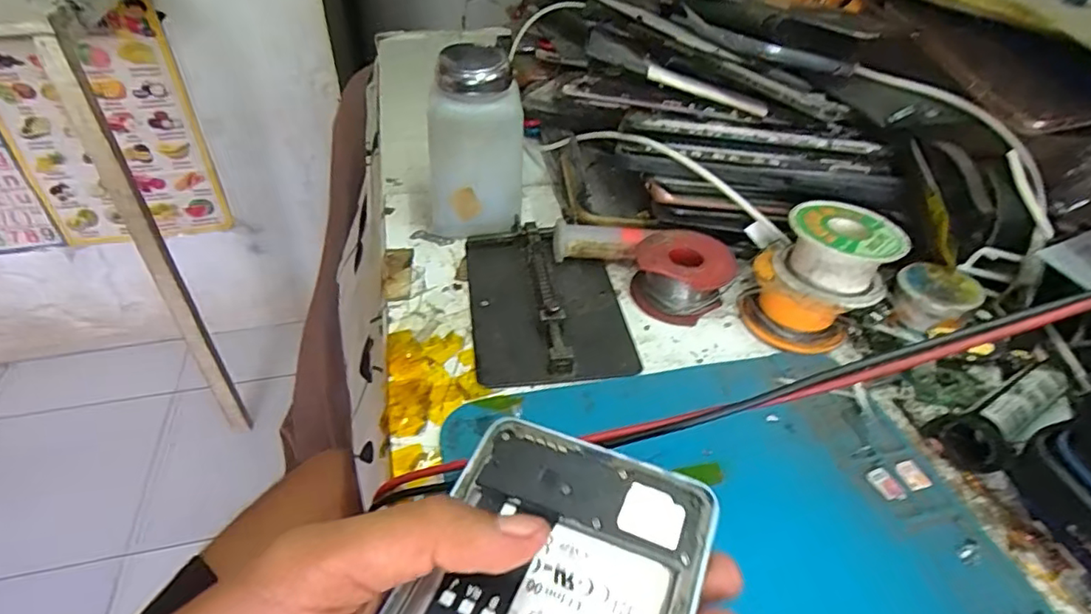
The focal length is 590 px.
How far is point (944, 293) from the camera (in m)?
0.300
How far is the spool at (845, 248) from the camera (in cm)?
29.1
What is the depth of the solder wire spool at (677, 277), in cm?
32.1
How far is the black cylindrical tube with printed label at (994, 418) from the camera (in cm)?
25.5
